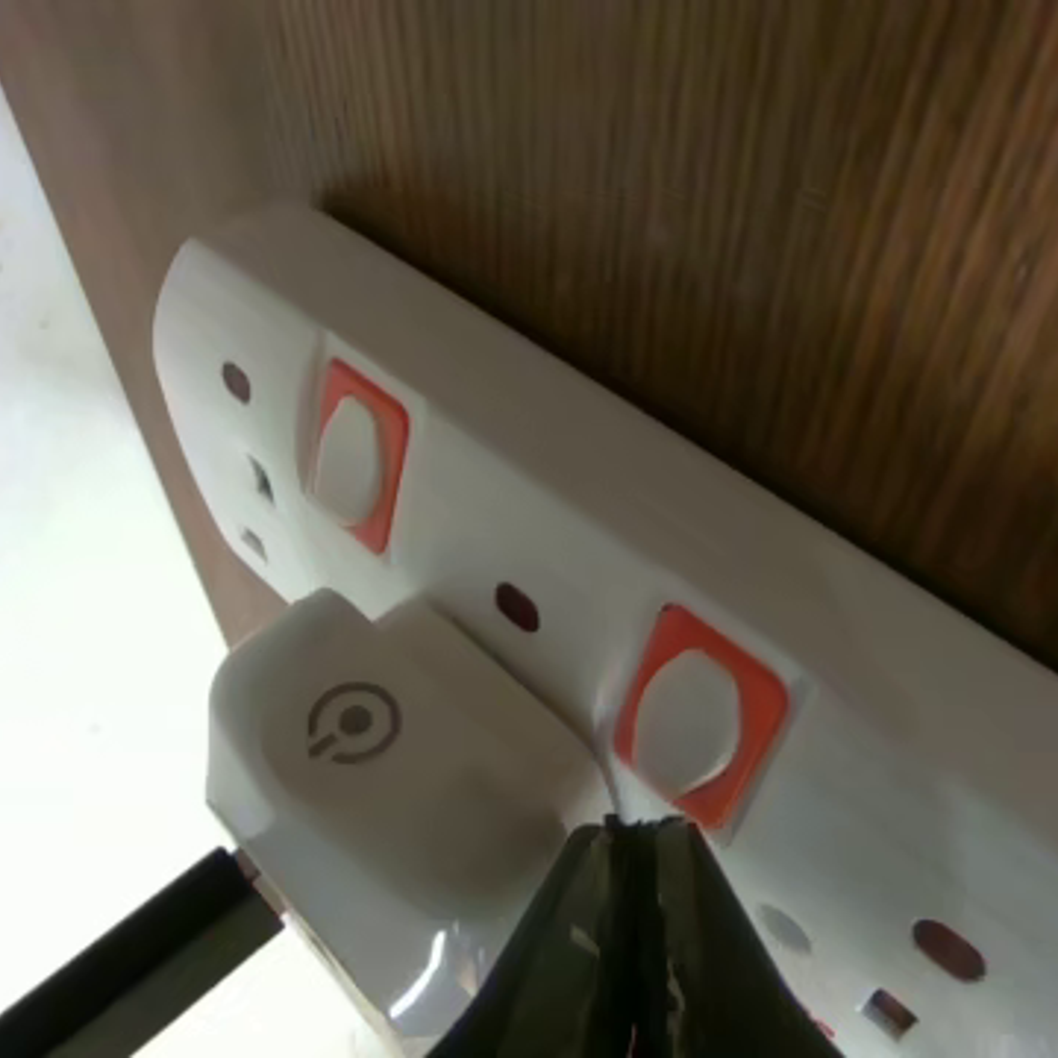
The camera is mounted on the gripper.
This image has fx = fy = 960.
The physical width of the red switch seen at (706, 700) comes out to 0.6 inches.
